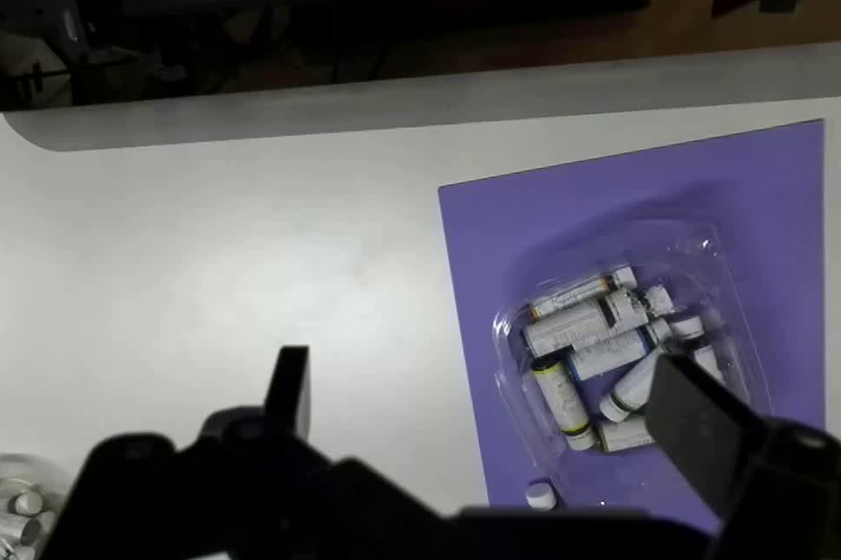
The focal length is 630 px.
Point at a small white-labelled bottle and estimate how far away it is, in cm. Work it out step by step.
Position in the image: (593, 286)
Edges: (530, 308), (634, 276)
Size in the image = sqrt((634 - 530)^2 + (308 - 276)^2) = 109 px
Physical size ≈ 7.5 cm
Depth = focal length * physical size / size in the image = 630 * 7.5 / 109 = 43.3 cm
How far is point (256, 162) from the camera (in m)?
0.500
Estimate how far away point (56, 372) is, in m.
0.587
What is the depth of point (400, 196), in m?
0.489
